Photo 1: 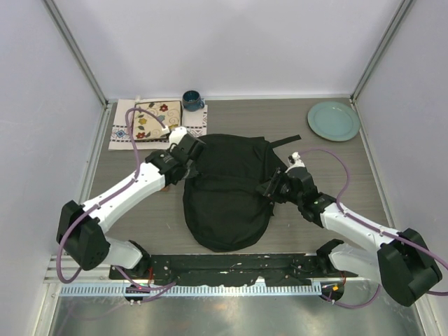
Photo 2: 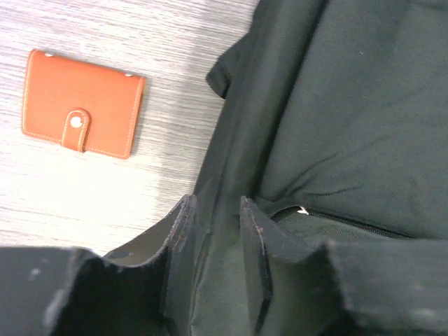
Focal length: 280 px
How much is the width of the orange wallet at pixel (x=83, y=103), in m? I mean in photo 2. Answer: 0.105 meters.
